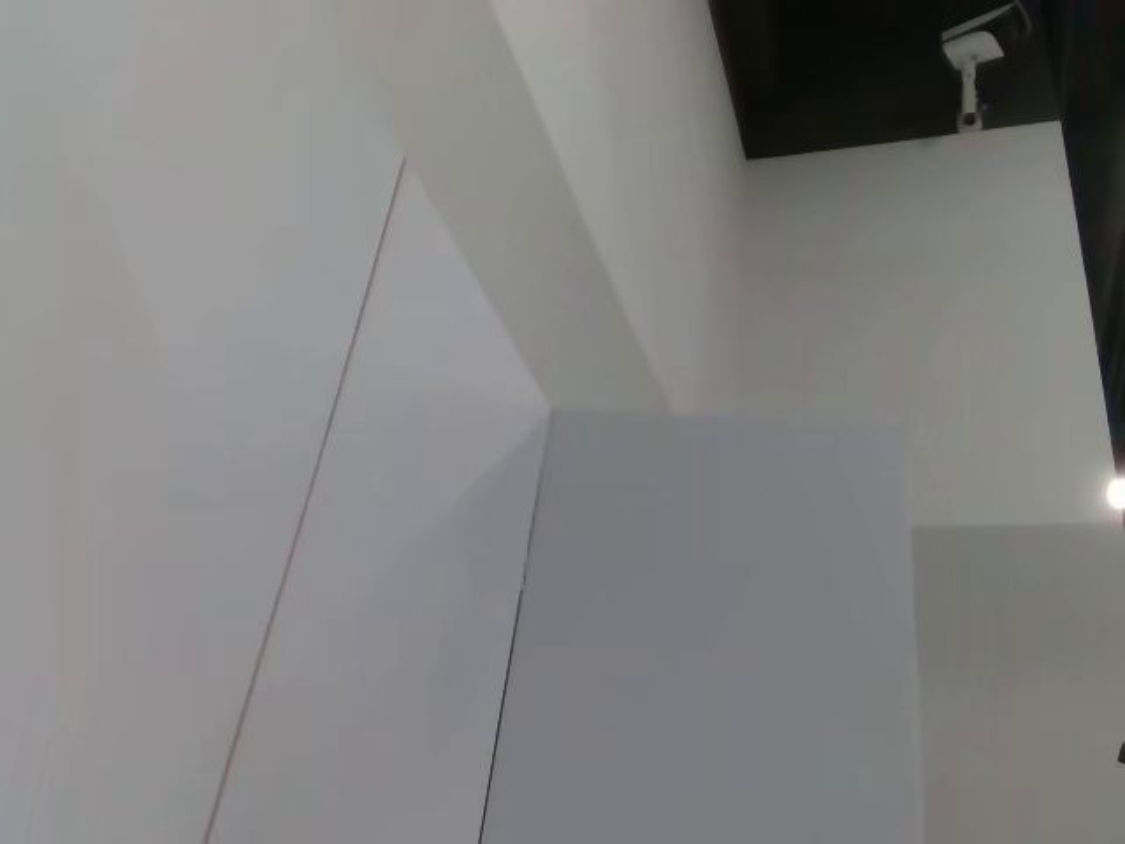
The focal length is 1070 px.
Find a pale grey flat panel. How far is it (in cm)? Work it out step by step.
Location: (721, 632)
Edges: (519, 628), (913, 628)
Size in pixels = 913 − 519 = 394 px
Physical size ≈ 38.0 cm
Distance from the camera = focal length × physical size / size in pixels = 1070 × 38.0 / 394 = 103.2 cm
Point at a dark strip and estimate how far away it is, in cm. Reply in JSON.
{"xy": [879, 71], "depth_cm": 249.9}
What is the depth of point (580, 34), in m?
1.49
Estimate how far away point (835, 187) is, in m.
2.56
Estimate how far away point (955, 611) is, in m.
1.96
